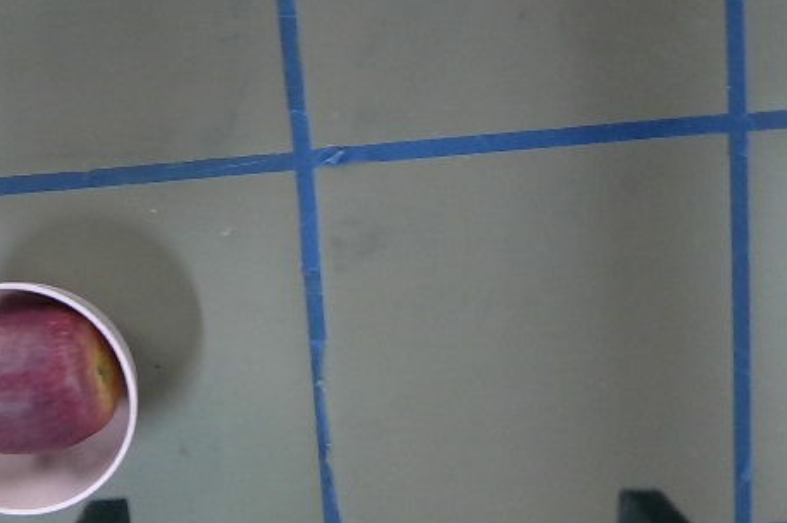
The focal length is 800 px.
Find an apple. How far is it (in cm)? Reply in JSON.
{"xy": [37, 369], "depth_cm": 38.7}
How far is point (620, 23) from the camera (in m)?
0.421
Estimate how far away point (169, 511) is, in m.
0.461
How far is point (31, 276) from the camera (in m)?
0.443
